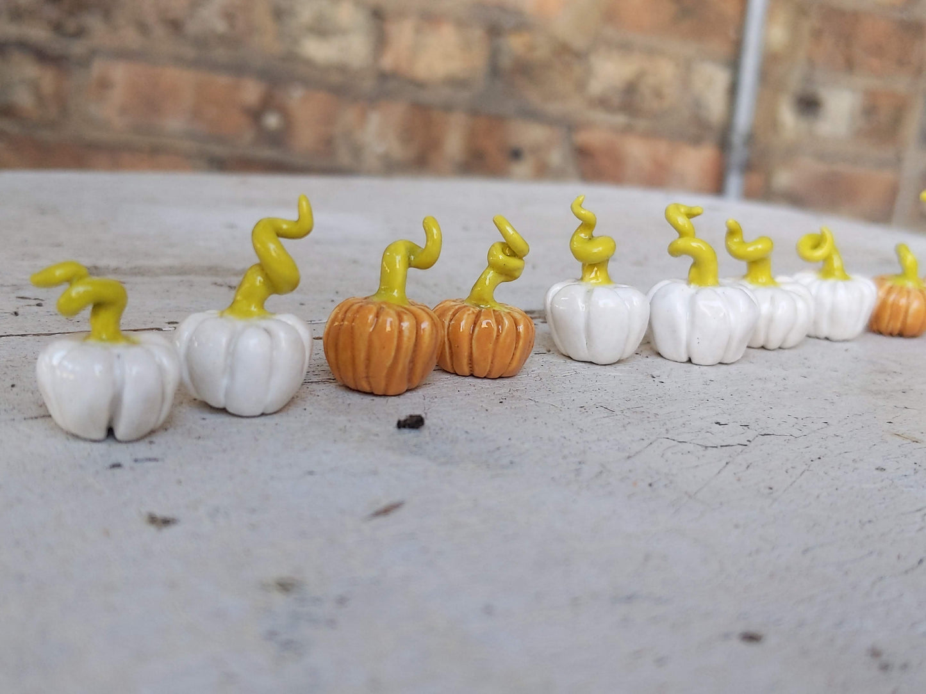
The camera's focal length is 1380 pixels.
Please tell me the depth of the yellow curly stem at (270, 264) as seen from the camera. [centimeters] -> 22.1 centimeters.
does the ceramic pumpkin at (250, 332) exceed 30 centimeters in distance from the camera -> No.
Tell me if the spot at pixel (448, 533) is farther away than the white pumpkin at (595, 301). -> No.
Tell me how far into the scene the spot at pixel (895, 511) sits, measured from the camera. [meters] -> 0.207 meters.
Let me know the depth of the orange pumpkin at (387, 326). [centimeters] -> 22.9 centimeters.
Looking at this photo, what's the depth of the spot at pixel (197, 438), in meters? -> 0.212 meters.
